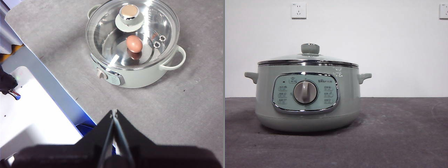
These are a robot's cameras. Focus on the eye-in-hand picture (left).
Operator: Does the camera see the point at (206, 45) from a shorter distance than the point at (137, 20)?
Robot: No.
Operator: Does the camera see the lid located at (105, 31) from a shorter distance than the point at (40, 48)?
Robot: Yes.
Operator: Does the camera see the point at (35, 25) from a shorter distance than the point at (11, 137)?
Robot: No.
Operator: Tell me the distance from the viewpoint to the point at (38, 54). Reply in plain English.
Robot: The depth is 59.0cm.
